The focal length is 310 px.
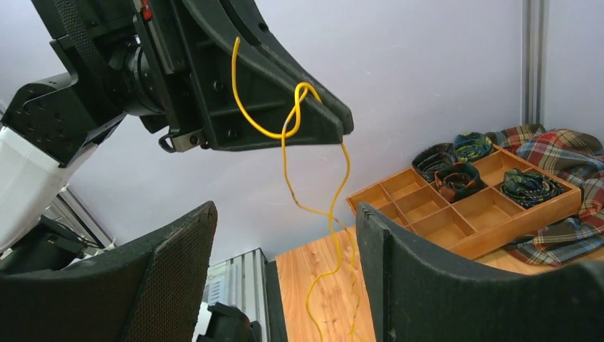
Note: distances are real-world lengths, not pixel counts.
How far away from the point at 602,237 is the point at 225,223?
695 mm

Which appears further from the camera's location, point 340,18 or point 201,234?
point 340,18

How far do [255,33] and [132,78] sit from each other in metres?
0.11

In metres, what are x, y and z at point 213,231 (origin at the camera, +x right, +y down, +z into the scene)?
(-0.039, 0.028, 0.140)

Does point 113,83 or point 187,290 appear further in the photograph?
point 113,83

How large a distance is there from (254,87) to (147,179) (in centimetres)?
57.5

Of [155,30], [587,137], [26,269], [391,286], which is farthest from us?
[587,137]

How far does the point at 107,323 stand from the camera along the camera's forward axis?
62 mm

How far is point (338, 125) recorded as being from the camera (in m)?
0.15

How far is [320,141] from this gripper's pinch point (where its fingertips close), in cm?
4.0

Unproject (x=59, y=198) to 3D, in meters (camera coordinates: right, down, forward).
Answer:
(-0.482, 0.059, 0.609)

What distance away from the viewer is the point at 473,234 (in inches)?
20.07

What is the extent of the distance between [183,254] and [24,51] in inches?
26.06

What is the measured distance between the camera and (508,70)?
2.210 ft

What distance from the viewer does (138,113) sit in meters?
0.25

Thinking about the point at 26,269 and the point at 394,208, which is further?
the point at 394,208

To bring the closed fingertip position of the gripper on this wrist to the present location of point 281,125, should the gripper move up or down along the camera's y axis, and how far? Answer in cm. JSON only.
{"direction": "up", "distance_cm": 4.4}

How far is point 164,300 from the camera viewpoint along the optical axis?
0.289ft

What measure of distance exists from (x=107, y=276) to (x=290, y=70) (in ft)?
0.43

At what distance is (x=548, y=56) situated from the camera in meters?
0.64

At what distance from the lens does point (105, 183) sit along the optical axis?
642 millimetres

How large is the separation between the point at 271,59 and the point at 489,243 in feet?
1.71

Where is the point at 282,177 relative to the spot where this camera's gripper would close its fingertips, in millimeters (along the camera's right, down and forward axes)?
(-32, 0, 553)

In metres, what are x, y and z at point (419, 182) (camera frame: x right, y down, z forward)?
(0.275, 0.029, 0.696)

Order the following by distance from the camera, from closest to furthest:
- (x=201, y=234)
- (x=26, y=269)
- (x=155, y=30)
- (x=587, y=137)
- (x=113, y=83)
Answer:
1. (x=201, y=234)
2. (x=155, y=30)
3. (x=113, y=83)
4. (x=26, y=269)
5. (x=587, y=137)

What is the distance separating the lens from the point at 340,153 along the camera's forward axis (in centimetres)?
69.9

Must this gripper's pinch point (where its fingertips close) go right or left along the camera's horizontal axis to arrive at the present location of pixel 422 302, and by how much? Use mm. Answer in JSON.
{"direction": "right", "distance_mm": 34}
